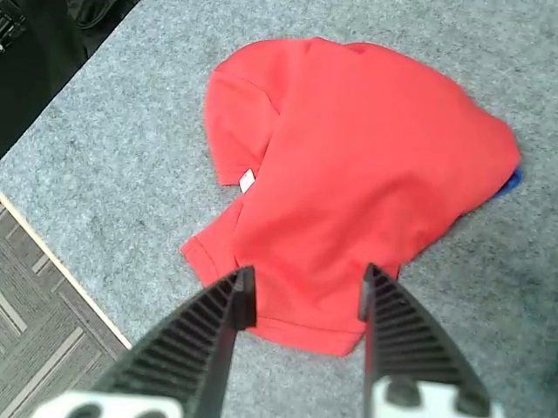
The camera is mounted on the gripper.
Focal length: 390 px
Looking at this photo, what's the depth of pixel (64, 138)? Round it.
37 centimetres
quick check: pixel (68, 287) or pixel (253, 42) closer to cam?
pixel (253, 42)
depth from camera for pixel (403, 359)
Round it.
9 centimetres
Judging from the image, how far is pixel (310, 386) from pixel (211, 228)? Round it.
14 centimetres
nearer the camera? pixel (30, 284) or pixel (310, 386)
pixel (310, 386)
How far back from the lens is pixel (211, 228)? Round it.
32 centimetres
